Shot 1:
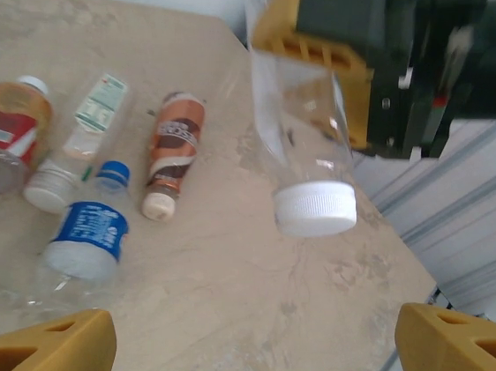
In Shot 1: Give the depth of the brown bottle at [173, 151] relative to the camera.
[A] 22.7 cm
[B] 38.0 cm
[B]
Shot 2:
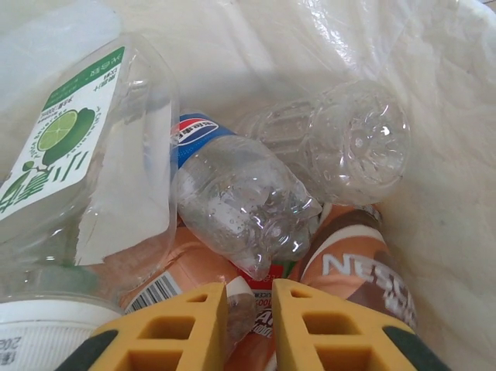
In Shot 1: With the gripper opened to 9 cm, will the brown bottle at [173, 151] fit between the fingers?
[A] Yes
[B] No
[A]
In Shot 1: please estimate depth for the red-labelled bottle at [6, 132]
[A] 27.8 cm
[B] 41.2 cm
[A]
